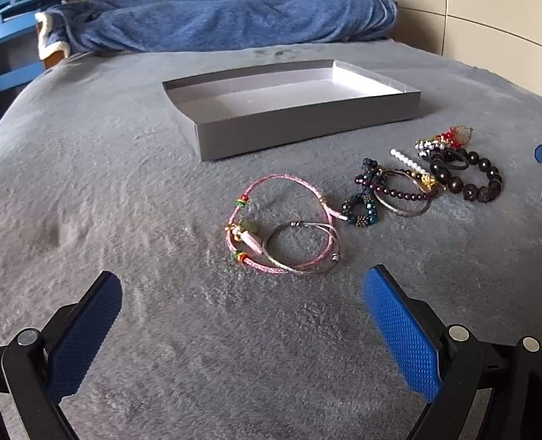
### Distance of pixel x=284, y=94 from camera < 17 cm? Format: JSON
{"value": false}

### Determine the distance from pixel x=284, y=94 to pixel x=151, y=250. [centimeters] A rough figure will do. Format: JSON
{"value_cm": 31}

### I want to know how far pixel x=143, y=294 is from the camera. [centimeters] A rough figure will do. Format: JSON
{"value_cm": 15}

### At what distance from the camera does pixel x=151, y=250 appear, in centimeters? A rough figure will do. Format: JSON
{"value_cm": 17}

